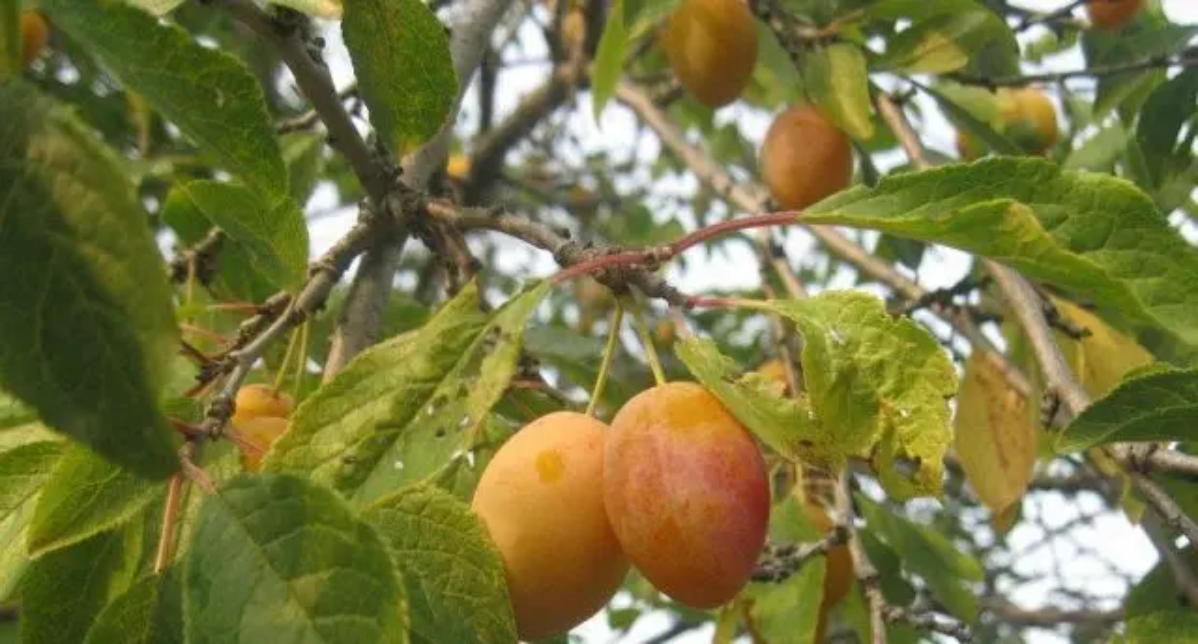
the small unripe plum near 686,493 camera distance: 34 centimeters
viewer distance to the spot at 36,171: 27 centimeters
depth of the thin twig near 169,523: 34 centimeters
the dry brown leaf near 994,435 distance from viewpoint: 55 centimeters
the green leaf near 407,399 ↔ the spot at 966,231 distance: 10 centimeters
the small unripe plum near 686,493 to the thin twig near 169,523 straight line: 9 centimeters
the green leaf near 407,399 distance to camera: 35 centimeters
